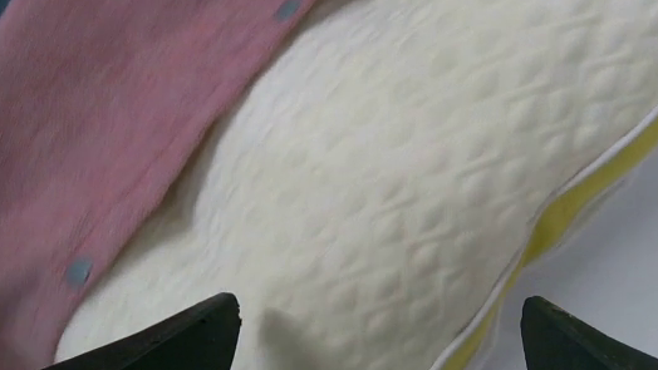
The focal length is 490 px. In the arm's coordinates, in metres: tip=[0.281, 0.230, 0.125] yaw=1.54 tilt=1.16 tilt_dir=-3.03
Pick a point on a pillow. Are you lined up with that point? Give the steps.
Pillow: at (460, 171)
Going straight down, the gripper lands at: (377, 306)
Error right in the picture ≈ 0.027 m
Error up in the picture ≈ 0.039 m
Picture right, in the arm's axes = (cos(yaw), sin(yaw)) = (cos(1.54), sin(1.54)) = (0.031, 1.000)
Picture up, in the arm's axes = (-sin(yaw), cos(yaw)) = (-1.000, 0.031)
Move = error right × picture right + error up × picture up = 0.027 × (0.031, 1.000) + 0.039 × (-1.000, 0.031) = (-0.038, 0.028) m
New position = tip + move = (0.281, 0.230) + (-0.038, 0.028) = (0.243, 0.258) m
Distance to move = √((-0.038)² + 0.028²) = 0.047 m
Lined up (within 0.02 m)? 0.047 ≥ 0.02, so no
